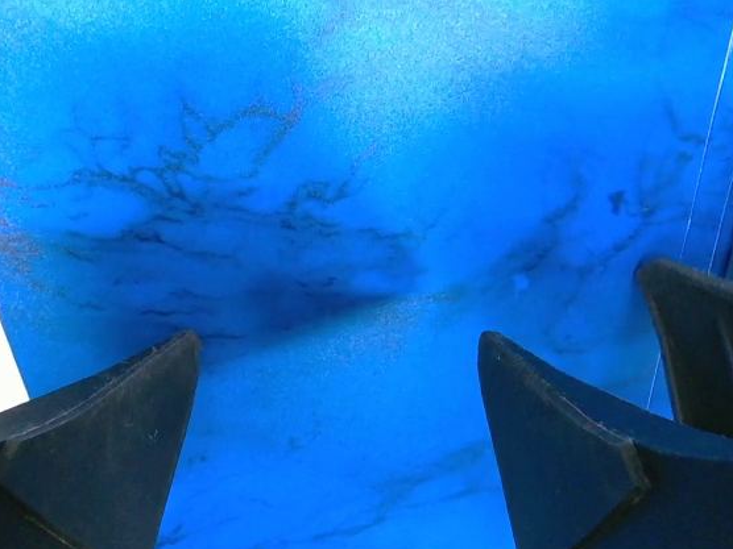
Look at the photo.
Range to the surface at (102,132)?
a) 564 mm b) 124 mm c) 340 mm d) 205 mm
b) 124 mm
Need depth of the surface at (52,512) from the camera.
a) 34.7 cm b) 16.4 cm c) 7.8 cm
c) 7.8 cm
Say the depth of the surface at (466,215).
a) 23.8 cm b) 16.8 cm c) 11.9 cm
b) 16.8 cm
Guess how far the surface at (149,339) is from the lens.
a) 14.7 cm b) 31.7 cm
a) 14.7 cm
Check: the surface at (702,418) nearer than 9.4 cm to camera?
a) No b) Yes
a) No
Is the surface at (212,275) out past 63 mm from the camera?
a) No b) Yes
b) Yes
